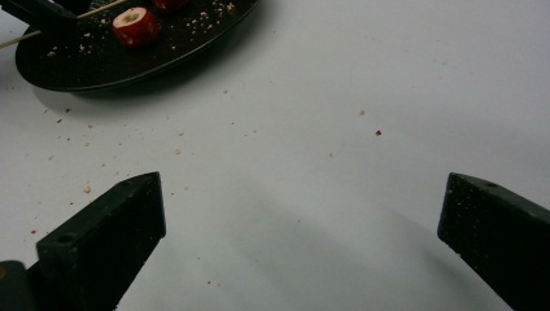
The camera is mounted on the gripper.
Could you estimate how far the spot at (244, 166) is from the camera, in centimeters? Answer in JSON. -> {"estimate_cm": 14.4}
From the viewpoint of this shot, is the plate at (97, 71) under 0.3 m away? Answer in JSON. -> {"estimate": true}
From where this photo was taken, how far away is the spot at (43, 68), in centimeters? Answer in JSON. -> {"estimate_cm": 20.4}
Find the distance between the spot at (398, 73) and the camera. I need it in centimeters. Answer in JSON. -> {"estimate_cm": 16.1}
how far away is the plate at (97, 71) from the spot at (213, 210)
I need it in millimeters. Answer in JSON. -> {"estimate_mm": 141}
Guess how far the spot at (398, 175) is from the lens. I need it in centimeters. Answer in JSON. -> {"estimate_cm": 12.5}
